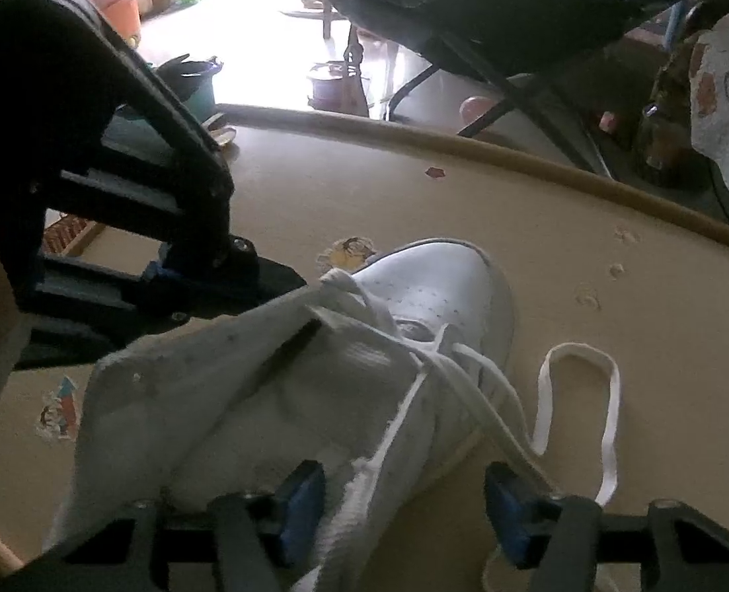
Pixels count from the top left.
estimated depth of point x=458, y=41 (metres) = 0.748
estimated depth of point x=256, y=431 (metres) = 0.147
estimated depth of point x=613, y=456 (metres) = 0.187
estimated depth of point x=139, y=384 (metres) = 0.119
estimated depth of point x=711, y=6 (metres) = 0.880
